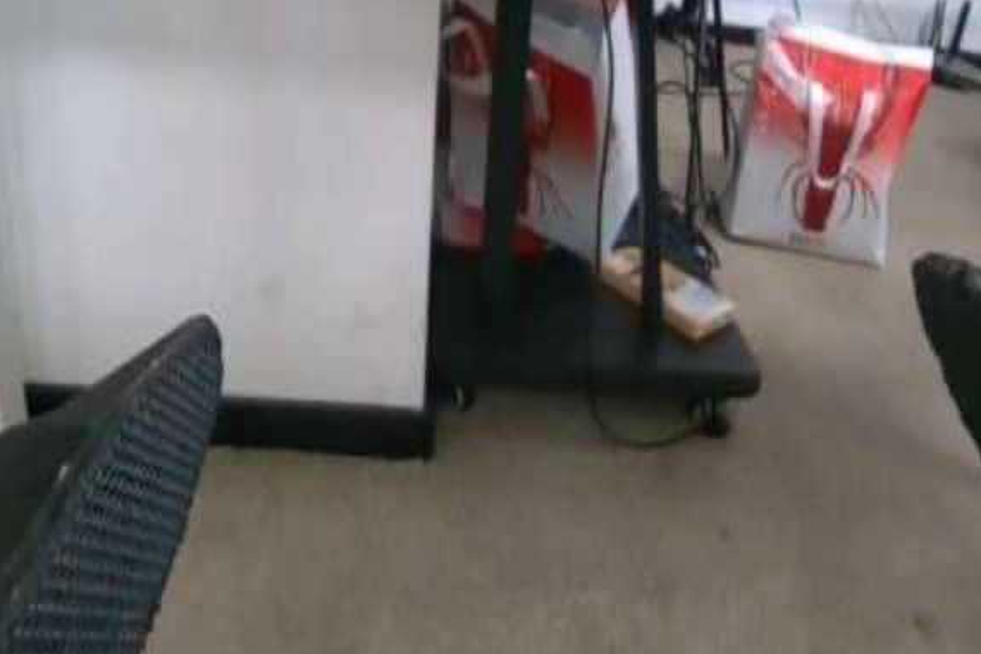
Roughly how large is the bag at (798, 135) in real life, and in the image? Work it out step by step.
Actual size ~ 27.1 cm
Opposite edges: (743, 123), (899, 157)
Size in pixels = sqrt((899 - 743)**2 + (157 - 123)**2) = 160 px
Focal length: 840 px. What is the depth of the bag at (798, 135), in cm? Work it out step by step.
Depth = focal length * actual size / size in pixels = 840 * 27.1 / 160 = 142.3 cm
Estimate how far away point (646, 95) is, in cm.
98.9
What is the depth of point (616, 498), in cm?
94.7
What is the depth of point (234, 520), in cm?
85.4
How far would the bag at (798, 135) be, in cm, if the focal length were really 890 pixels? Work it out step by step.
Depth = focal length * actual size / size in pixels = 890 * 27.1 / 160 = 150.7 cm
